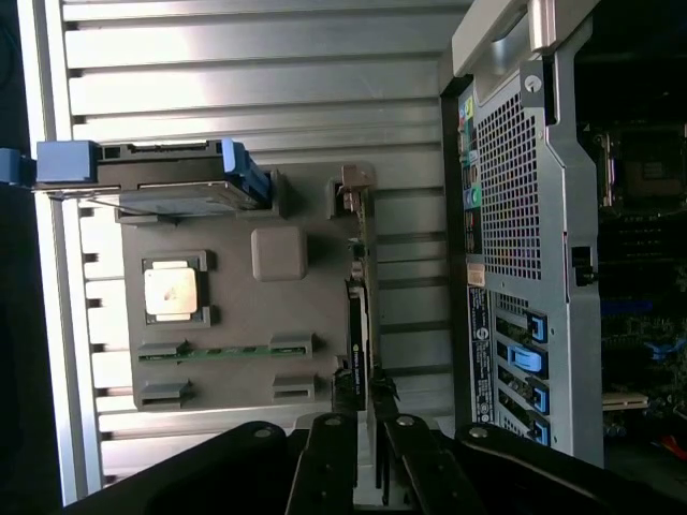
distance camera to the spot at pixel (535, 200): 24 centimeters
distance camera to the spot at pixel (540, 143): 23 centimeters
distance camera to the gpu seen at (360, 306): 29 centimeters
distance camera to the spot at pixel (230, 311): 37 centimeters
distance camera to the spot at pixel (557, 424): 22 centimeters
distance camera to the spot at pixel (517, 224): 26 centimeters
